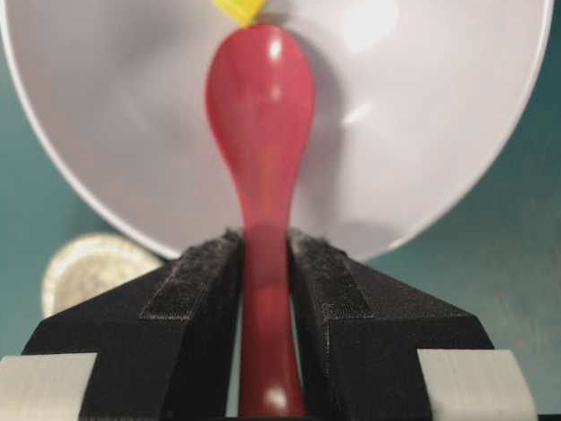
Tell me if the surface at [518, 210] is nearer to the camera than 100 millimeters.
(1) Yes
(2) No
2
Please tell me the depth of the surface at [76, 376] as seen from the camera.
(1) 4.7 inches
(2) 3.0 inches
2
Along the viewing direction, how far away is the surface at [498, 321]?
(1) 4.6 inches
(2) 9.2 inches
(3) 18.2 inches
2
